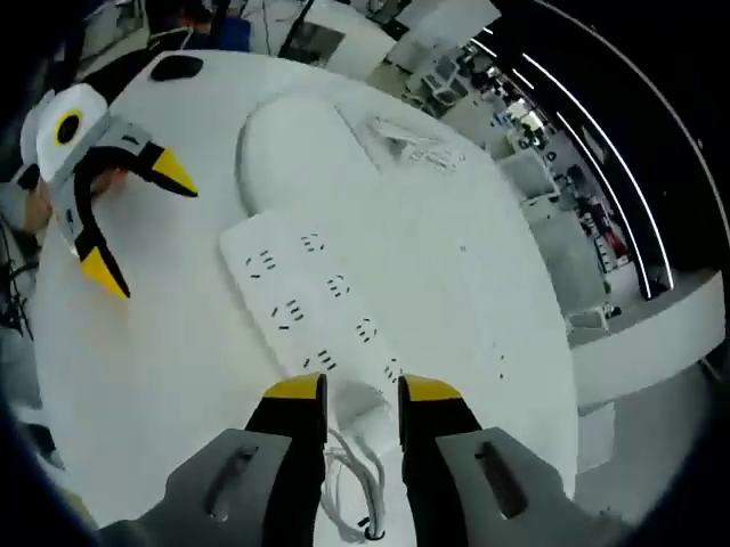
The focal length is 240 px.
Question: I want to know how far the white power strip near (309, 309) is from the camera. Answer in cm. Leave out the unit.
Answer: 18.6

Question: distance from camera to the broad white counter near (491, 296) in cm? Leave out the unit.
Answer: 39.8

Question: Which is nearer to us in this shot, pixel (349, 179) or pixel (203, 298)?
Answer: pixel (203, 298)

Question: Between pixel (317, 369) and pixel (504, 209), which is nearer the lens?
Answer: pixel (317, 369)

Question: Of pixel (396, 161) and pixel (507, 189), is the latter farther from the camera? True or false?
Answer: true

